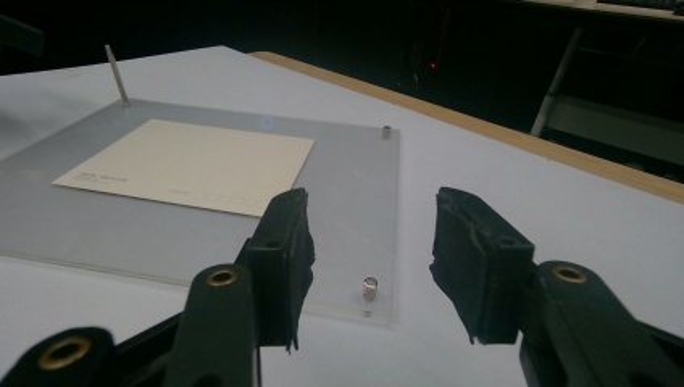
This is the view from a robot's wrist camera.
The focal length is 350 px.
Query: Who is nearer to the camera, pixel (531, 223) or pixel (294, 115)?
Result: pixel (531, 223)
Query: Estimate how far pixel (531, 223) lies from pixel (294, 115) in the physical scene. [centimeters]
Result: 27.6 centimetres
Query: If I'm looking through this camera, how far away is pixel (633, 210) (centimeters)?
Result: 30.2 centimetres
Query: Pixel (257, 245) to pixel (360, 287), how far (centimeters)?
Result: 14.8 centimetres
